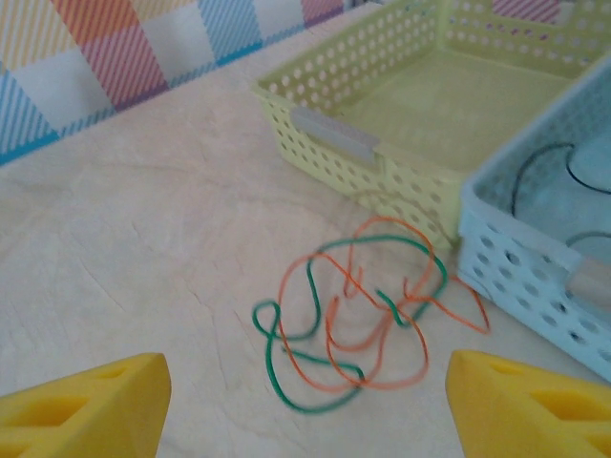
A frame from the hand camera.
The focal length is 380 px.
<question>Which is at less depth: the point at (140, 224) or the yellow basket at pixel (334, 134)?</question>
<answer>the yellow basket at pixel (334, 134)</answer>
